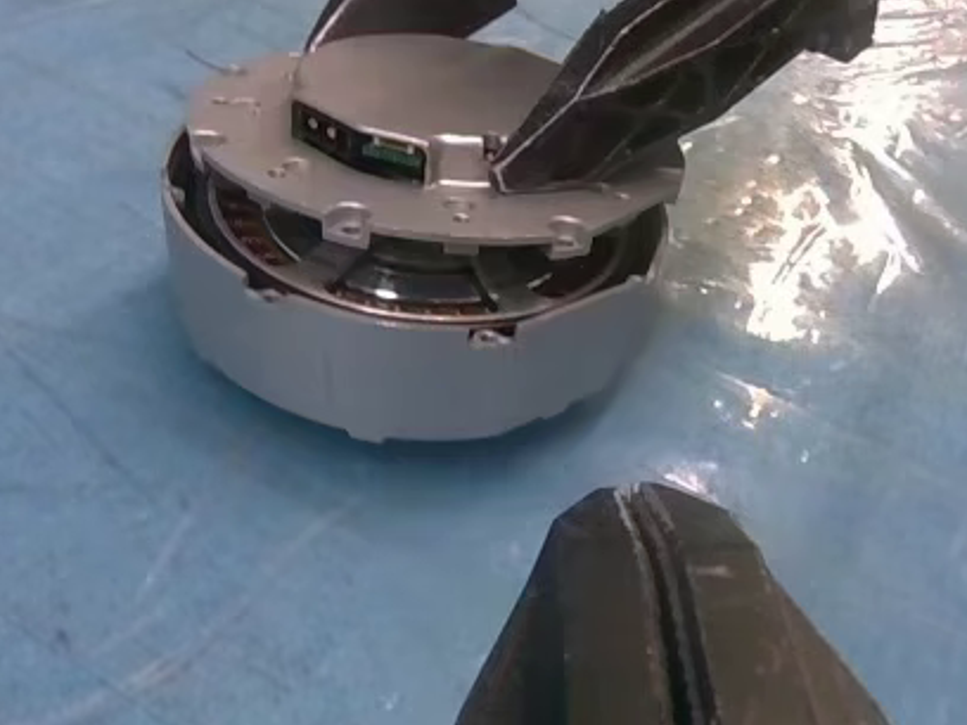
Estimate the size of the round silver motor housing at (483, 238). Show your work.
True span ≈ 8.2 cm
Opposite edges: (169, 238), (662, 238)
Apparent span = 662 − 169 = 493 px
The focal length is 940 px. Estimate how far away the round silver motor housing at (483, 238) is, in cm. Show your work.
Depth = focal length × true span ÷ apparent span = 940 × 8.2 ÷ 493 = 15.6 cm
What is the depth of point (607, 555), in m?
0.08
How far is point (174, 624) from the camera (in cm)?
13.6
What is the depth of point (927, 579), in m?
0.17
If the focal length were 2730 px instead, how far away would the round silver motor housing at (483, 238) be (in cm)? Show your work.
Depth = focal length × true span ÷ apparent span = 2730 × 8.2 ÷ 493 = 45.4 cm
